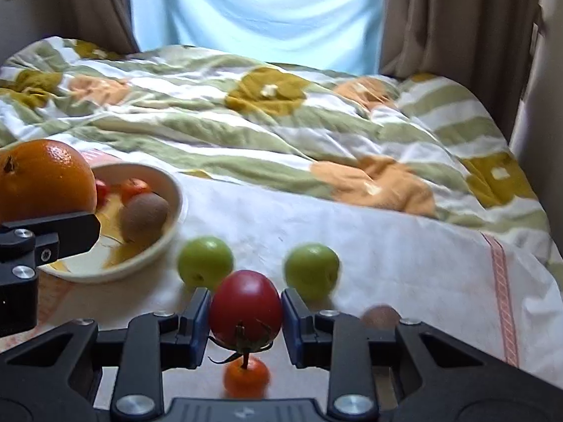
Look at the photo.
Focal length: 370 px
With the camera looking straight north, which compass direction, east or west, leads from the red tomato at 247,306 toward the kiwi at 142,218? west
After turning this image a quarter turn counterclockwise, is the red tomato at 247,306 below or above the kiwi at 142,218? above
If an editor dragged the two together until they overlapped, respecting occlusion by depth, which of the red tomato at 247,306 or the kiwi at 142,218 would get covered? the kiwi
